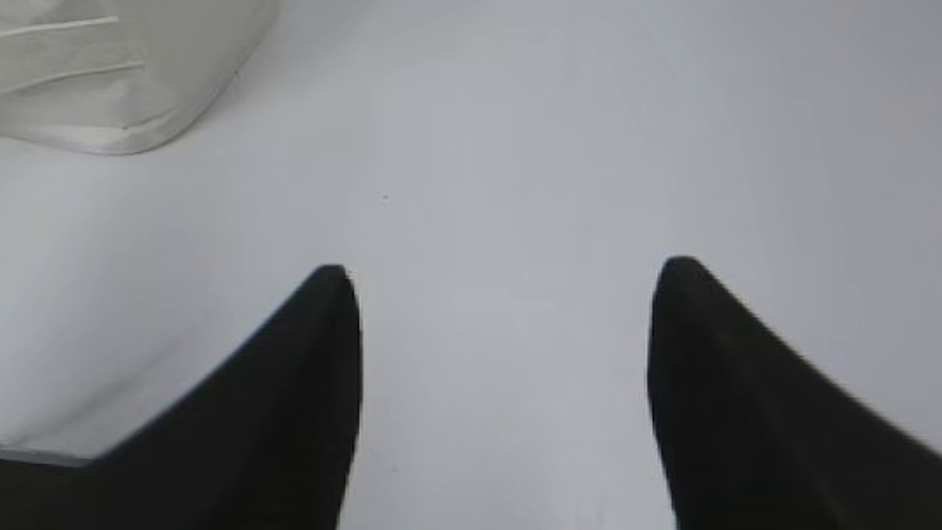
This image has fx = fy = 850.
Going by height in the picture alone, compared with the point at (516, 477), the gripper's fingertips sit higher.
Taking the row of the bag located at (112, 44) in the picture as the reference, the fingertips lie below it.
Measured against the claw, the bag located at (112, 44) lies left.
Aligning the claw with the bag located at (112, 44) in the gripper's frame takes 0.156 m left and 0.033 m down.
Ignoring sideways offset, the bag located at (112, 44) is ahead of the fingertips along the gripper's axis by 0.243 m.
